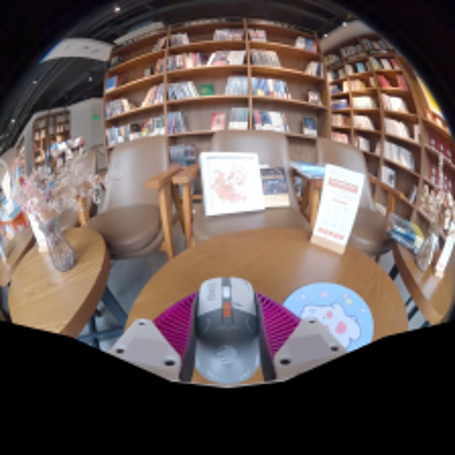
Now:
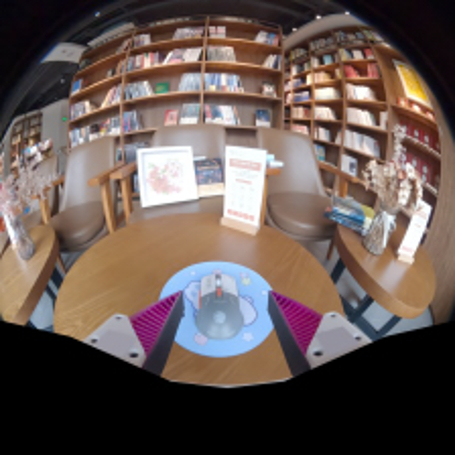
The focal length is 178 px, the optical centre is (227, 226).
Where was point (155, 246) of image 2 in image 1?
[253, 266]
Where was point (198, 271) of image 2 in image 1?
[307, 293]
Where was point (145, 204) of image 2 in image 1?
[210, 212]
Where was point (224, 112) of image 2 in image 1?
[273, 119]
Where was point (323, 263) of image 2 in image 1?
hidden
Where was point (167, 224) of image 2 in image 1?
[255, 239]
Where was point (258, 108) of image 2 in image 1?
[305, 116]
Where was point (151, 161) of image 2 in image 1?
[216, 166]
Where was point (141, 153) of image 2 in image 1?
[205, 157]
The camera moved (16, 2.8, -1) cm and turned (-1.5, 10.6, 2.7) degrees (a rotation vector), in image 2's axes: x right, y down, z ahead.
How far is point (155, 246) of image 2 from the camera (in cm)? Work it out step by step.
Same point in image 1: (253, 266)
Lens distortion: too large to triangulate
Depth ≈ 39.8 cm
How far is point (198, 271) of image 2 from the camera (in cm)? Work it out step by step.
Same point in image 1: (307, 293)
Lens distortion: too large to triangulate
Depth ≈ 34.0 cm
